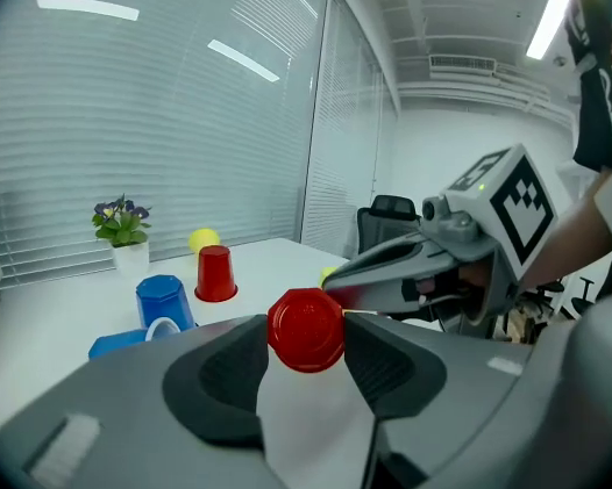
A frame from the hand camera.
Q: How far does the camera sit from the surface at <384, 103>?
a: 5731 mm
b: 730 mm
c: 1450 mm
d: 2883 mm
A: c
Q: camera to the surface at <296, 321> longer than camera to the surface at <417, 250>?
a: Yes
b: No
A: b
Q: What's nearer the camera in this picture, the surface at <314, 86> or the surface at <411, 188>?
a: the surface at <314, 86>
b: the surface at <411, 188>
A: a
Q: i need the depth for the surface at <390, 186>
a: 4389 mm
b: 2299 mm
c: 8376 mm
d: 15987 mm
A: b
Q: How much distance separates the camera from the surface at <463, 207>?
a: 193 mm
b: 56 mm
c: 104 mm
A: c
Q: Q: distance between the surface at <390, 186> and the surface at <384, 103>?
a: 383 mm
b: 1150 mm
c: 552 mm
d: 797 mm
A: b
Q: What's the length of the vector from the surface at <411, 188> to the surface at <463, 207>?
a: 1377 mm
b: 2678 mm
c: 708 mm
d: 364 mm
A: b
